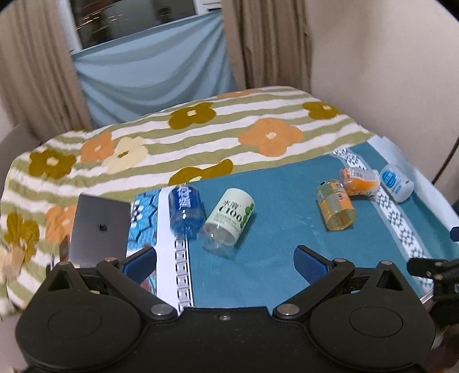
Prompt: Please state where the grey laptop is relative to the camera as three numbers (x, y, z) in m, using axes x right, y down, z forward.
Response: (-0.408, 0.070, 0.634)

Prompt: Determine the 3D coordinates of the blue bottle in the camera frame, defined as x right, y down, z forward, and express them in m.
Response: (-0.063, 0.027, 0.359)

